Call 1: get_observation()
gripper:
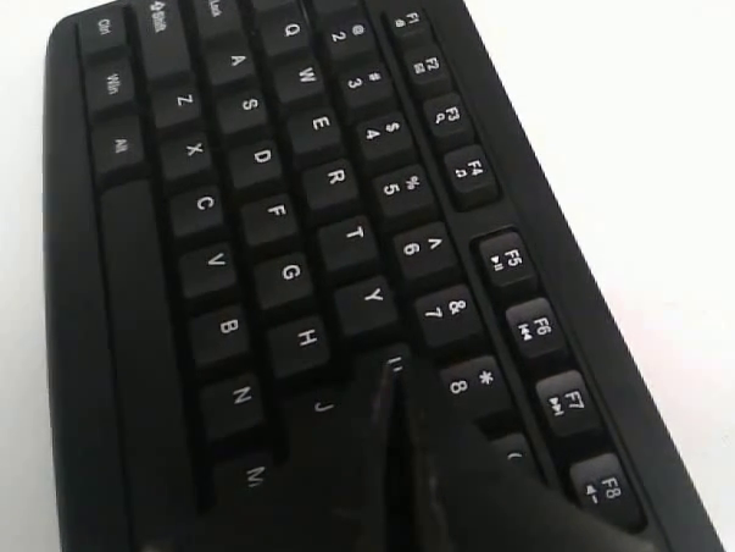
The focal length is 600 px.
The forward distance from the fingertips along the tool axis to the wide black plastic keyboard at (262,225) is 5.8 cm.
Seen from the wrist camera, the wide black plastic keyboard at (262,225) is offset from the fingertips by 3.6 cm to the left.
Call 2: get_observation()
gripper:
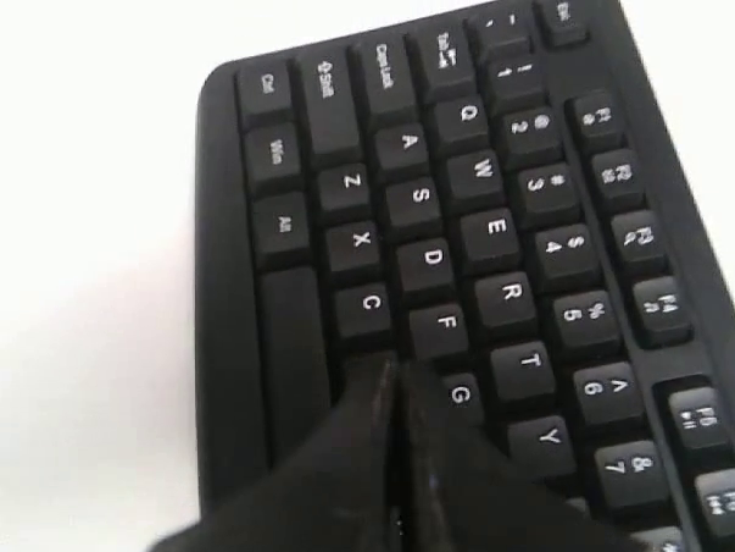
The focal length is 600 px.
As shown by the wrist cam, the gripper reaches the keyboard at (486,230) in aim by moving up.
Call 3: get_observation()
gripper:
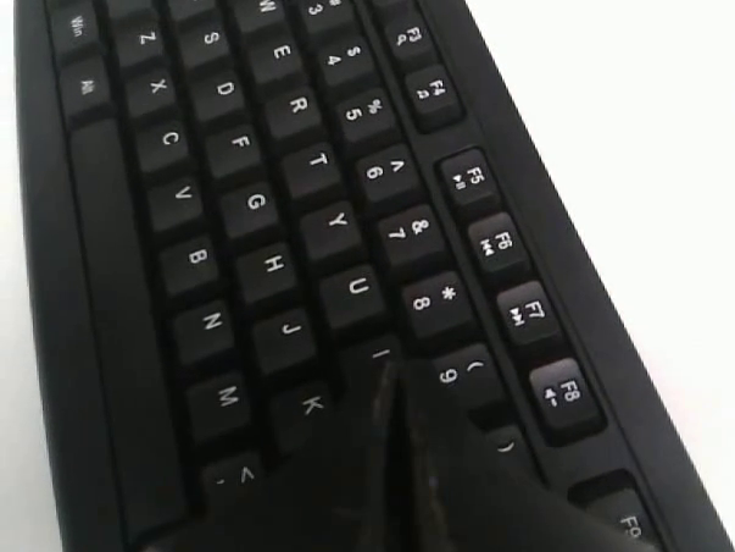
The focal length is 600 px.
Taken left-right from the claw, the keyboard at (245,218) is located 3.9 cm to the left.
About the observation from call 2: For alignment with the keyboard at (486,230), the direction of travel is right.
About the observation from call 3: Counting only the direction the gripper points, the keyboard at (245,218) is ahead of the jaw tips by 5.3 cm.
